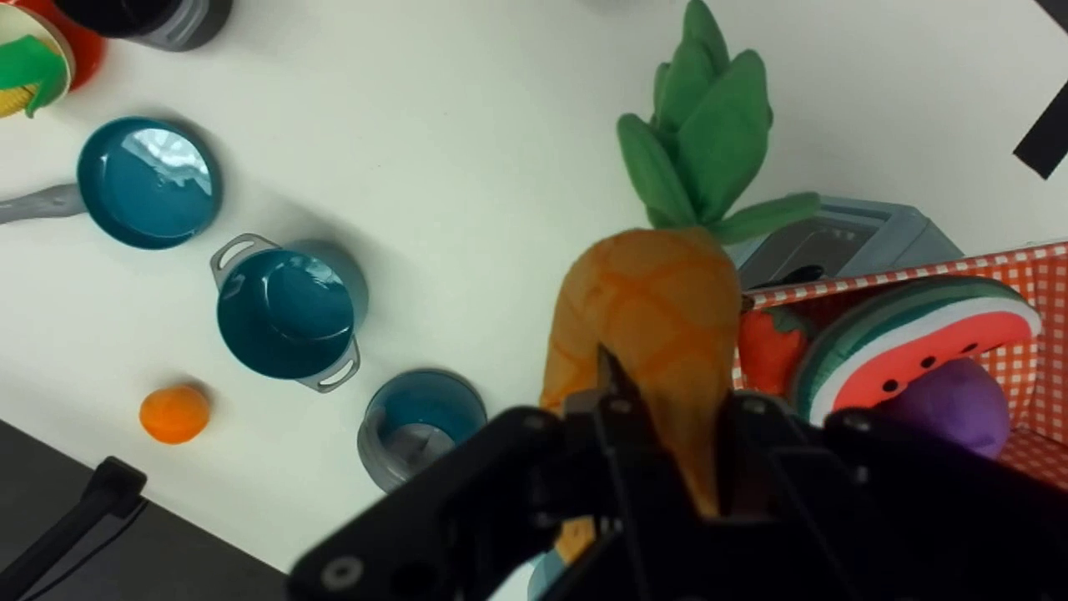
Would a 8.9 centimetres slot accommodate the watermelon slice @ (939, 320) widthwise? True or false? true
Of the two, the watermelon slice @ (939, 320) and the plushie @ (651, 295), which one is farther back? watermelon slice
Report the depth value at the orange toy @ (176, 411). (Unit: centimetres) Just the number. 57.7
